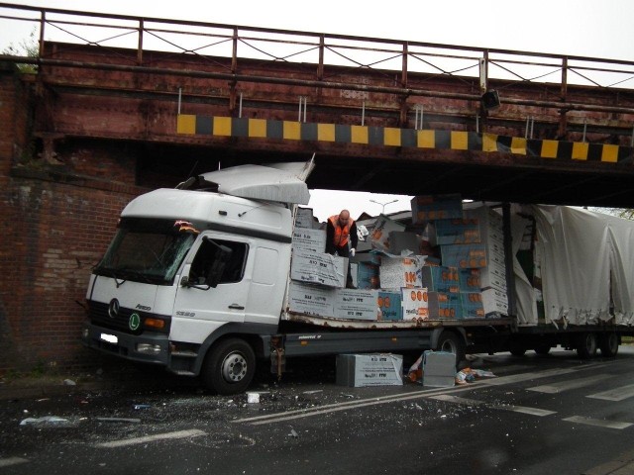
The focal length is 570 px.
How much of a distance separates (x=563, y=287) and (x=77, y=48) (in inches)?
457

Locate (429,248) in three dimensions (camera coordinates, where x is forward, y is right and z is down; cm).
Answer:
(1208, 240, 24)

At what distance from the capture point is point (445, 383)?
9664 millimetres

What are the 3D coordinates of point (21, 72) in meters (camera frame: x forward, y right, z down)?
(9.02, -4.71, -2.63)

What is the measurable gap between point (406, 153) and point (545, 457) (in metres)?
6.12

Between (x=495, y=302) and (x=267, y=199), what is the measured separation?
591 cm

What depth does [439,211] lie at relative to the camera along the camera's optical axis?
39.7 feet

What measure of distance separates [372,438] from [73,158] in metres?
6.88

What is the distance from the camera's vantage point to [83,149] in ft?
31.7

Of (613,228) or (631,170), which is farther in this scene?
(613,228)

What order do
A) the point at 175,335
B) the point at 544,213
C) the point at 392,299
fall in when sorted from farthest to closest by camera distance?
the point at 544,213
the point at 392,299
the point at 175,335

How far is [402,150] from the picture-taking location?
33.9 ft

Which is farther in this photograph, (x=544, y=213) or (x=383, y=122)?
(x=544, y=213)

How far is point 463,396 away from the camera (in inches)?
343

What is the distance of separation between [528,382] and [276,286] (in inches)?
201

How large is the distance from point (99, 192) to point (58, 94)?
1.85 meters

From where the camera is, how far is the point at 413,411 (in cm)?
747

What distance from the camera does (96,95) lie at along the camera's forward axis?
967 cm

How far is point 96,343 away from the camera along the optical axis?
782 centimetres

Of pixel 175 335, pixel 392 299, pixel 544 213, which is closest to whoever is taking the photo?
pixel 175 335

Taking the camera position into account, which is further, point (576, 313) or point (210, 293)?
point (576, 313)

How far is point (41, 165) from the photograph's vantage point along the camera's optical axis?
879cm

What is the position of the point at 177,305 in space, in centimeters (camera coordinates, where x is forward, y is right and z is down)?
(741, -182, 89)
